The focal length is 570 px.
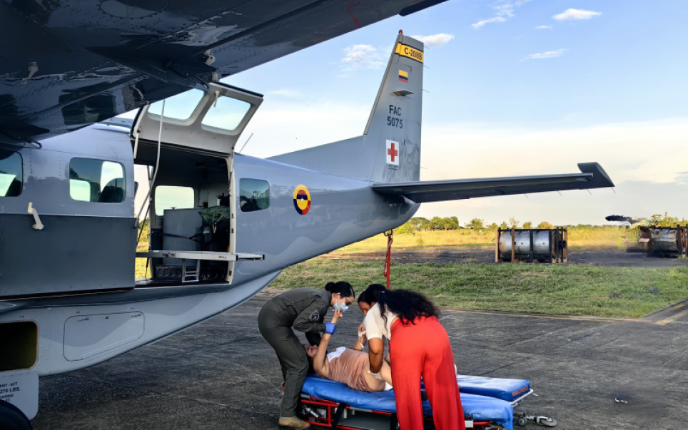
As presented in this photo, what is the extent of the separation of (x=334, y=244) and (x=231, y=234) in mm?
2270

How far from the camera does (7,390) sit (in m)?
4.99

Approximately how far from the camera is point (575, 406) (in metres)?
6.07

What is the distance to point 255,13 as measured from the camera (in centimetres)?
337

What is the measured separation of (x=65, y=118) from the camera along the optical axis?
511 cm

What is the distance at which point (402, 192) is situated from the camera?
9.72 meters

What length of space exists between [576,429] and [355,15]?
4.24m

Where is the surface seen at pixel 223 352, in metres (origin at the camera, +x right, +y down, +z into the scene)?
(-1.98, 2.26, 9.22)

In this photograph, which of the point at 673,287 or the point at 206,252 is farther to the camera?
the point at 673,287

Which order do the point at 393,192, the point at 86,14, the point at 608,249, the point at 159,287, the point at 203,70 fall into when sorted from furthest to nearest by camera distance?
the point at 608,249 > the point at 393,192 > the point at 159,287 > the point at 203,70 > the point at 86,14

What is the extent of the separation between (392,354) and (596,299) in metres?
13.0

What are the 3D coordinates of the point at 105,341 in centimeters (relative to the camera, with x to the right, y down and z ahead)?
(-263, 139, 613)

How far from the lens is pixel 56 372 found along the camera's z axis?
5701 mm

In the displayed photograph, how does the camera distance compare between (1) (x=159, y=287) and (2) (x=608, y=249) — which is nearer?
(1) (x=159, y=287)

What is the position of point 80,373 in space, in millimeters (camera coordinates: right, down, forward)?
(-3730, 2240, 7844)

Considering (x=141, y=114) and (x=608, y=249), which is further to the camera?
(x=608, y=249)

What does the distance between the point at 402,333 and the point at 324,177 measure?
182 inches

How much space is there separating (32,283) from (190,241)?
3094mm

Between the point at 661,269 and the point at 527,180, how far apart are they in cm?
1861

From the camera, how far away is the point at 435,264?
27.4 m

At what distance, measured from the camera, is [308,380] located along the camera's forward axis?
5600 mm

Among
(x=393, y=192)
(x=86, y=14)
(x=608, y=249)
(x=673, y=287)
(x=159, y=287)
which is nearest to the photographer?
(x=86, y=14)

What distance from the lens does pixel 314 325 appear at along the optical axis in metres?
5.53
